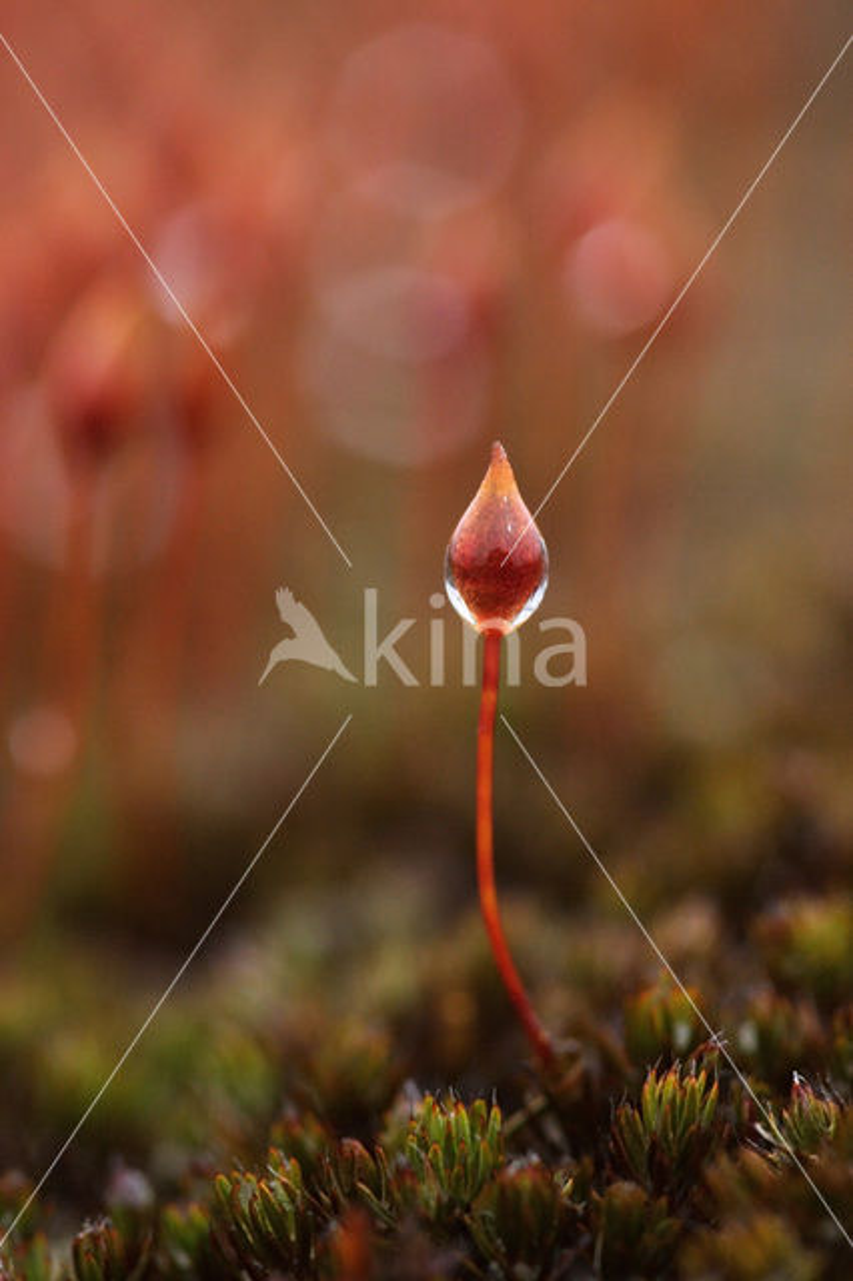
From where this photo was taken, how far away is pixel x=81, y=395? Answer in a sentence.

The camera is 2.7 inches from pixel x=81, y=395.

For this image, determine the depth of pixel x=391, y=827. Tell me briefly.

Roughly 3.5 inches.

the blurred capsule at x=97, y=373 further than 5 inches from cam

no

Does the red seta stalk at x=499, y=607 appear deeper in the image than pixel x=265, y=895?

no

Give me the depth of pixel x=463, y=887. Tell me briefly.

Roughly 3.3 inches.

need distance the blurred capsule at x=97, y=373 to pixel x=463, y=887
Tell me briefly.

Approximately 1.2 inches.

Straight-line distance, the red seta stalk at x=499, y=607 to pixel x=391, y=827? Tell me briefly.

1.5 inches

